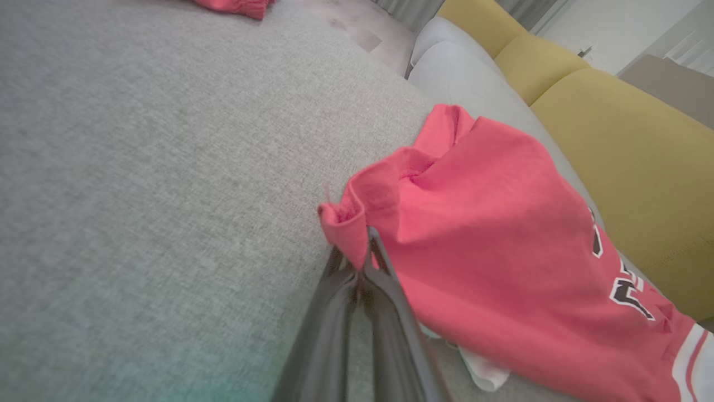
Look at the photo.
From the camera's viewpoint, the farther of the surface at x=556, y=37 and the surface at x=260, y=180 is the surface at x=556, y=37.
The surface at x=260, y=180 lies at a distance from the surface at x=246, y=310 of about 5.8cm.
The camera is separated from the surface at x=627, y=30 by 155.5cm.
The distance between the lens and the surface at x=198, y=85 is 13.9cm.
